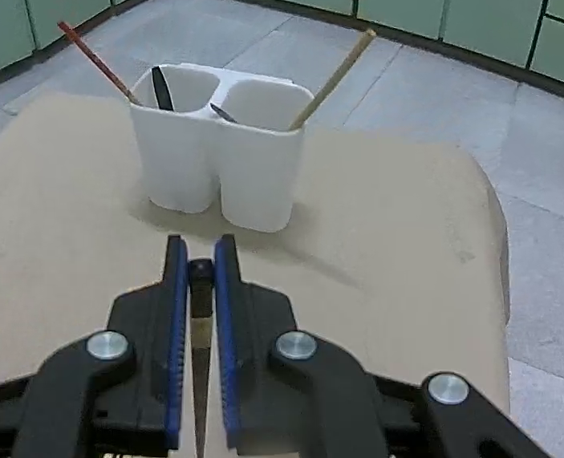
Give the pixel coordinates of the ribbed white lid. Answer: I can't spot any ribbed white lid.
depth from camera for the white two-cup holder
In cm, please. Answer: 41.7 centimetres
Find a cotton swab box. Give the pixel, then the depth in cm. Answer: I can't answer that: there isn't a cotton swab box in the photo.
